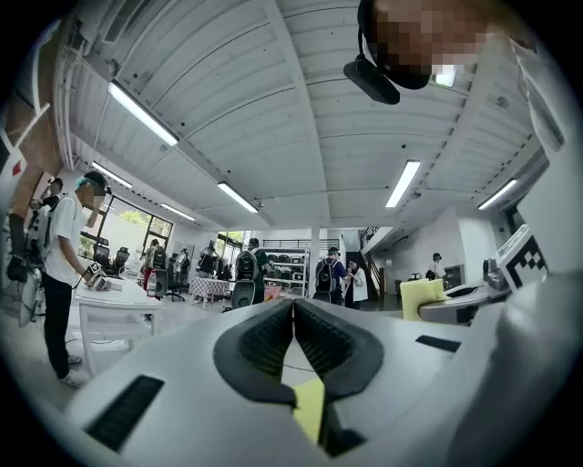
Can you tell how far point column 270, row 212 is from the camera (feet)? 12.6 feet
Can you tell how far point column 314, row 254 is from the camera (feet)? 12.3 feet
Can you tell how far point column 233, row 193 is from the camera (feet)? 7.7 feet
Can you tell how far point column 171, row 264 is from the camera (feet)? 9.3 feet
